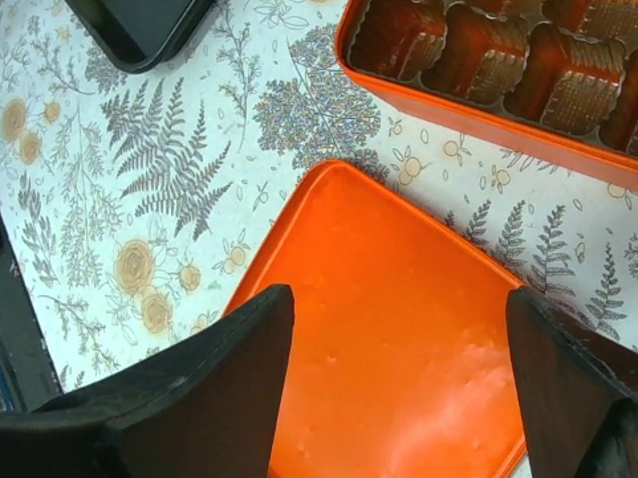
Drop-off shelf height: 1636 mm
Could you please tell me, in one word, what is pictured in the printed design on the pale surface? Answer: Plants
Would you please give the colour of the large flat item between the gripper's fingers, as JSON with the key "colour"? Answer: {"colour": "orange"}
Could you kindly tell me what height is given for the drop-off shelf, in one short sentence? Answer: The drop-off shelf height is given as 1636 mm.
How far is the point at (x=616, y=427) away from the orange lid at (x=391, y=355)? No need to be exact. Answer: Approximately 242 millimetres.
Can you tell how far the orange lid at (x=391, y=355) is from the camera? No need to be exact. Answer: Approximately 307 millimetres.
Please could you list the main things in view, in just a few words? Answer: Orange tray or lid, orange box with compartments, black tray, patterned tablecloth, gripper fingers
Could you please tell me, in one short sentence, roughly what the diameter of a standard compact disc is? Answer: A standard compact disc is about 12 centimetres in diameter.
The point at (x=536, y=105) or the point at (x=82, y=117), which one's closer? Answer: The point at (x=536, y=105).
